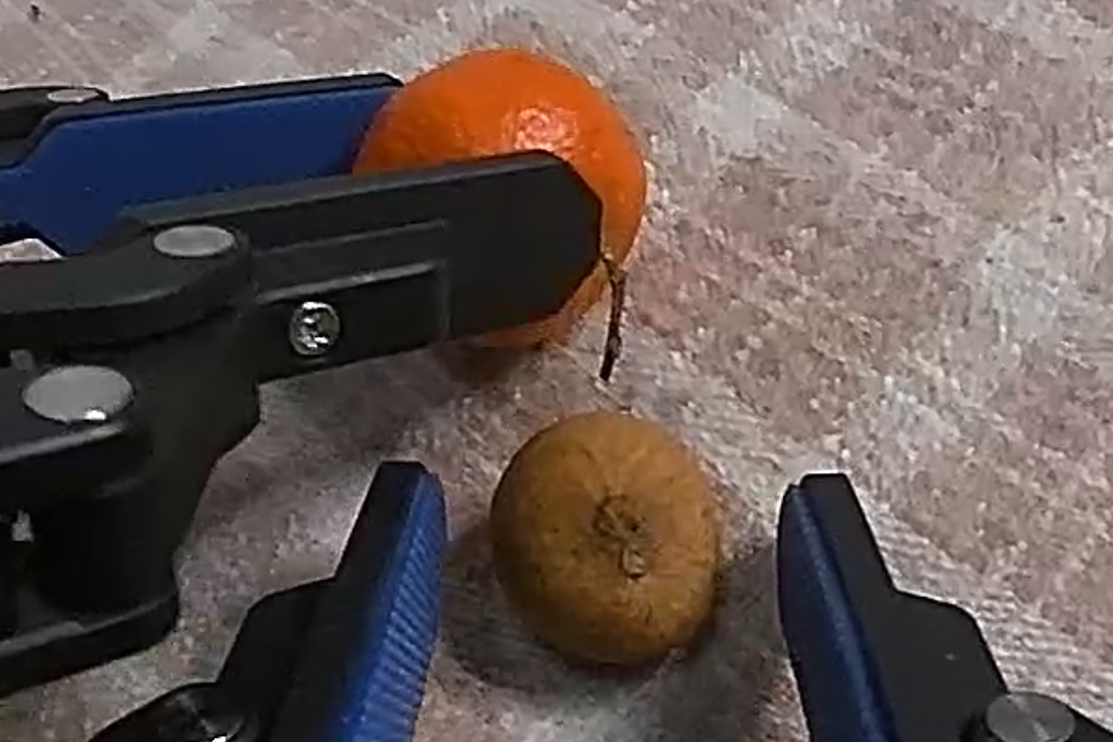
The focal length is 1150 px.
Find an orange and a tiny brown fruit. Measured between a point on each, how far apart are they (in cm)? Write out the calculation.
Orange: pixel (502, 99), depth ≈ 13.8 cm
Tiny brown fruit: pixel (606, 502), depth ≈ 11.8 cm
Offset across the image ≈ 4.6 cm
Depth offset = 13.8 − 11.8 = 2.0 cm
Distance = √(offset across the image² + depth offset²) = √(4.6² + 2.0²) = 5.0 cm
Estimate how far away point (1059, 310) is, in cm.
13.8
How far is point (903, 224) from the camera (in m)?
0.150
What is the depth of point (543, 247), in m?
0.126
